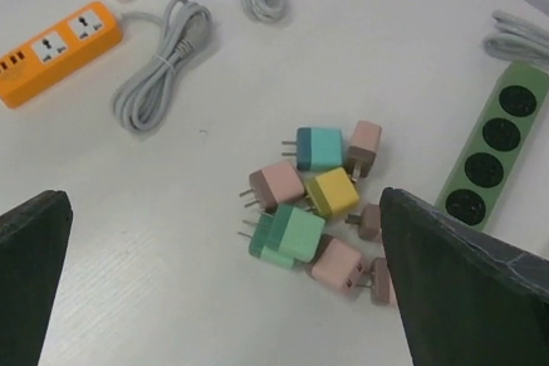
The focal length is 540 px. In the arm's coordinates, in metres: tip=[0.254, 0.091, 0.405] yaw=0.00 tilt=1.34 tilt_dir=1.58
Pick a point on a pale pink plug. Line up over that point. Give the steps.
Pale pink plug: at (338, 271)
Going straight down, the gripper lands at: (247, 340)
Offset right in the image ≈ 0.085 m
Offset up in the image ≈ 0.055 m
Image right, in the arm's axes = (cos(yaw), sin(yaw)) = (cos(0.00), sin(0.00)) = (1.000, 0.000)
Image up, in the arm's axes = (-sin(yaw), cos(yaw)) = (0.000, 1.000)
Move = offset right · image right + offset up · image up = 0.085 · (1.000, 0.000) + 0.055 · (0.000, 1.000) = (0.085, 0.055) m
New position = tip + move = (0.254, 0.091) + (0.085, 0.055) = (0.339, 0.146) m
Distance to move = √(0.085² + 0.055²) = 0.101 m
Lined up before the move (within 0.02 m)? 0.101 ≥ 0.02, so no
